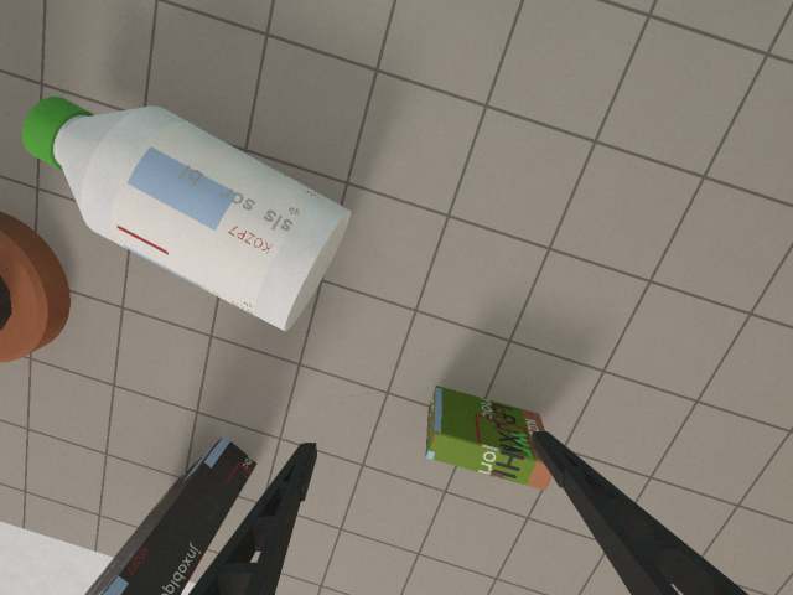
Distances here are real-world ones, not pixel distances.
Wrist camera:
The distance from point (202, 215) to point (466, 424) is 16.1 cm.
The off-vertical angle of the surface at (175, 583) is 0 deg.
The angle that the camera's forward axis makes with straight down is 19 deg.
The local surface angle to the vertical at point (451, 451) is 90 deg.
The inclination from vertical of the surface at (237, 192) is 47 deg.
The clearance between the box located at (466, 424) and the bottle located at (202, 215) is 8.7 cm.
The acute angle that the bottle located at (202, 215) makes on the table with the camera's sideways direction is 28 deg.
